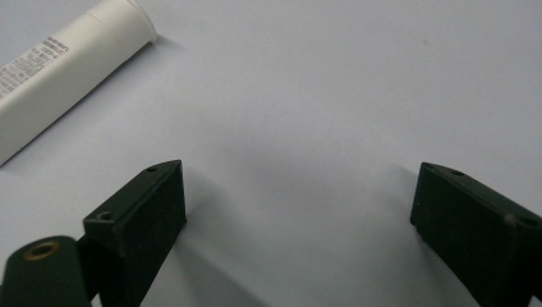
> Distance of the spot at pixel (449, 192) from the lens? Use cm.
7.0 centimetres.
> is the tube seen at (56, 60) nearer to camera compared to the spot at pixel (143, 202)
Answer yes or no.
No.
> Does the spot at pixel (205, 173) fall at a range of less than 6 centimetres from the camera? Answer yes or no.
No.
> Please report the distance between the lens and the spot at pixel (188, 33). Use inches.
5.9 inches.
